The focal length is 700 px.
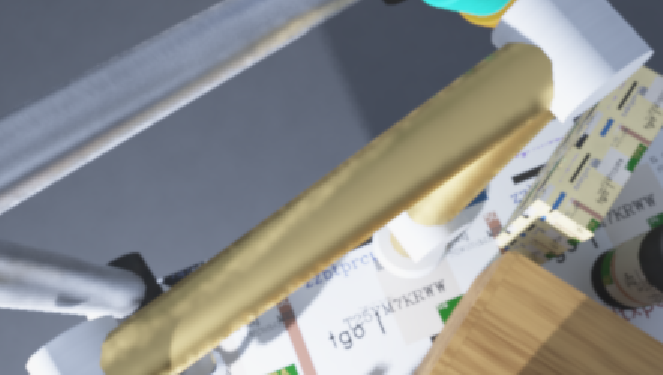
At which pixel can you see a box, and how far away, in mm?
(590, 168), 666 mm

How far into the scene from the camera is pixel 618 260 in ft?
2.527

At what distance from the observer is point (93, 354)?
47.4 cm

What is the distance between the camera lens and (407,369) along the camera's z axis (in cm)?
84.0

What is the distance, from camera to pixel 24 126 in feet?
1.173

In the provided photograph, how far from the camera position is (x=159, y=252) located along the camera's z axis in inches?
61.38

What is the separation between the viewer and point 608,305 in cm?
85.1

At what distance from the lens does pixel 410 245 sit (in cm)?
69.8
